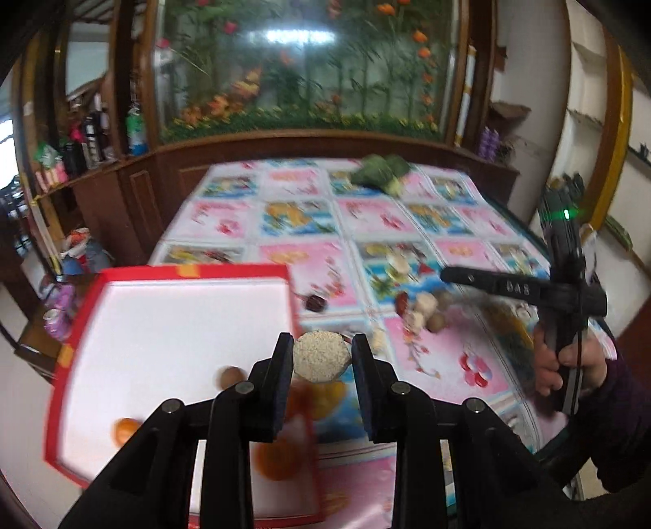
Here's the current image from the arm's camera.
Operator: Is point (x=119, y=204) or point (x=517, y=195) the nearer one?
Robot: point (x=119, y=204)
Operator: Find the distance between point (x=277, y=141) and point (x=517, y=195). [cm] Number only.
Robot: 166.5
Operator: Who is nearer to the camera, point (x=385, y=94) or point (x=324, y=253)?
Robot: point (x=324, y=253)
Operator: Give me the depth of point (x=389, y=357). [cm] Number only.
Robot: 23.8
Operator: What's the distance to point (x=231, y=257) from the camera position in cm? Number only.
Robot: 34.0
Operator: how far away is point (x=277, y=141) from the camera in this shot
[cm] Number only.
Robot: 115.4
Operator: I want to know how far point (x=389, y=357) is from point (x=324, y=253). [cm] Number only.
Robot: 17.7
